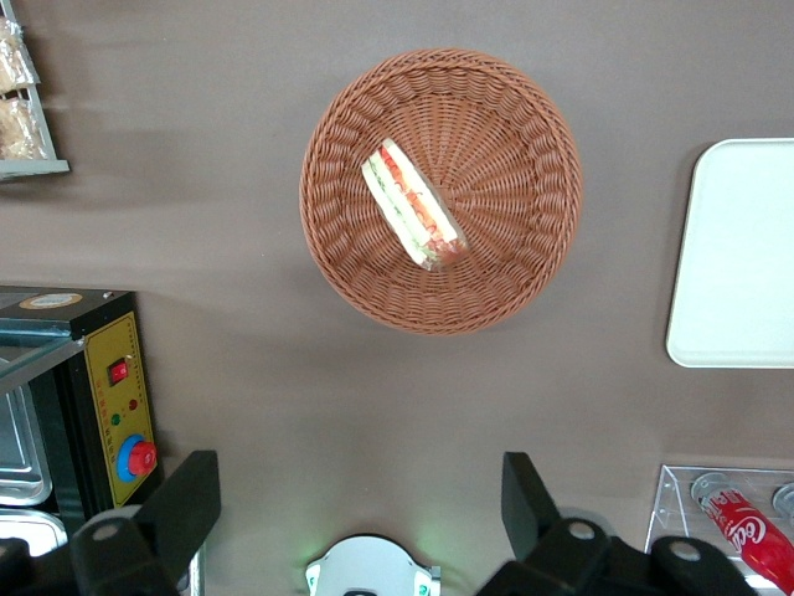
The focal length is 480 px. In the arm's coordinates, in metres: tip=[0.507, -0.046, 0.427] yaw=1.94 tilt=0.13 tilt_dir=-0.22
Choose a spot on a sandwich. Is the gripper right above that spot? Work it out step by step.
Sandwich: pixel (412, 204)
Where the gripper would land: (414, 250)
Error right in the picture ≈ 0.002 m
Error up in the picture ≈ 0.061 m
Picture right, in the arm's axes = (cos(yaw), sin(yaw)) = (cos(1.94), sin(1.94)) = (-0.361, 0.933)
Picture up, in the arm's axes = (-sin(yaw), cos(yaw)) = (-0.933, -0.361)
Move = error right × picture right + error up × picture up = 0.002 × (-0.361, 0.933) + 0.061 × (-0.933, -0.361) = (-0.058, -0.020) m
Goal = tip + move = (0.507, -0.046) + (-0.058, -0.020) = (0.449, -0.066) m
Distance to move = √((-0.058)² + (-0.020)²) = 0.061 m
Lined up (within 0.02 m)? 0.061 ≥ 0.02, so no
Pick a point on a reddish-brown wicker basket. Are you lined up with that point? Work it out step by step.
Reddish-brown wicker basket: pixel (520, 262)
Where the gripper would land: (414, 250)
Error right in the picture ≈ 0.122 m
Error up in the picture ≈ -0.010 m
Picture right, in the arm's axes = (cos(yaw), sin(yaw)) = (cos(1.94), sin(1.94)) = (-0.361, 0.933)
Picture up, in the arm's axes = (-sin(yaw), cos(yaw)) = (-0.933, -0.361)
Move = error right × picture right + error up × picture up = 0.122 × (-0.361, 0.933) + (-0.010) × (-0.933, -0.361) = (-0.035, 0.117) m
Goal = tip + move = (0.507, -0.046) + (-0.035, 0.117) = (0.472, 0.071) m
Distance to move = √((-0.035)² + 0.117²) = 0.122 m
Lined up (within 0.02 m)? 0.122 ≥ 0.02, so no
